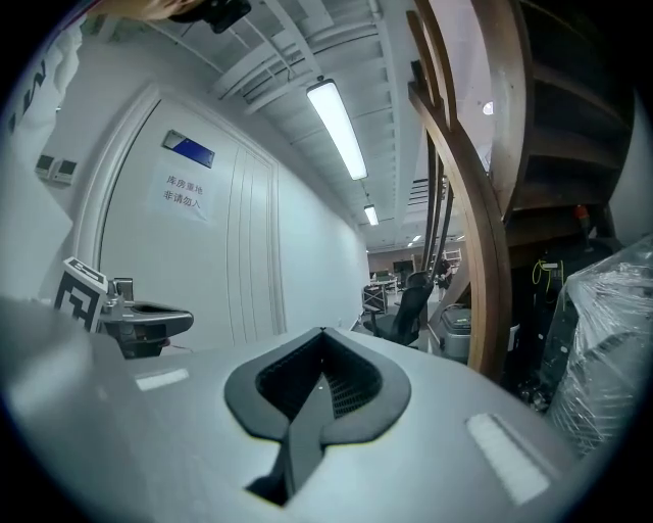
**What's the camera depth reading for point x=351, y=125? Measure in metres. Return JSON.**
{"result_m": 0.9}

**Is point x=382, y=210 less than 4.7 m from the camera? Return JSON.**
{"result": true}

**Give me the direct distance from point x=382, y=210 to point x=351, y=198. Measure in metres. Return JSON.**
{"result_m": 1.0}

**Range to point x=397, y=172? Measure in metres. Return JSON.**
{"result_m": 1.8}

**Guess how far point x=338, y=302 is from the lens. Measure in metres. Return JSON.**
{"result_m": 2.0}

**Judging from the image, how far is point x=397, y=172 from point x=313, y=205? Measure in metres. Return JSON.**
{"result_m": 1.2}

